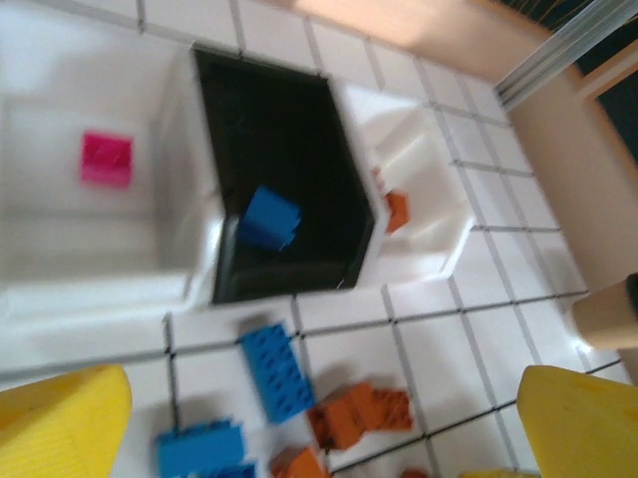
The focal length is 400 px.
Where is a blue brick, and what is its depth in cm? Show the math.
Position in the image: (284, 388)
Edge pixels: (262, 328), (293, 415)
Span in pixels = sqrt((293 - 262)^2 + (415 - 328)^2) = 92 px
Real span: about 6.2 cm
Distance = focal length * real span / span in pixels = 400 * 6.2 / 92 = 27.0 cm
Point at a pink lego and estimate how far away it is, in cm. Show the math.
Position in the image: (107, 153)
Edge pixels: (105, 184), (110, 133)
Span in pixels = sqrt((110 - 105)^2 + (184 - 133)^2) = 51 px
Real span: about 3.5 cm
Distance = focal length * real span / span in pixels = 400 * 3.5 / 51 = 27.5 cm
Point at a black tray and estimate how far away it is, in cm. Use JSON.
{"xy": [277, 136], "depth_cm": 38.4}
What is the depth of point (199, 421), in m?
0.252
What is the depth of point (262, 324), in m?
0.302
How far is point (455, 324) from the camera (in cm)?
40.8
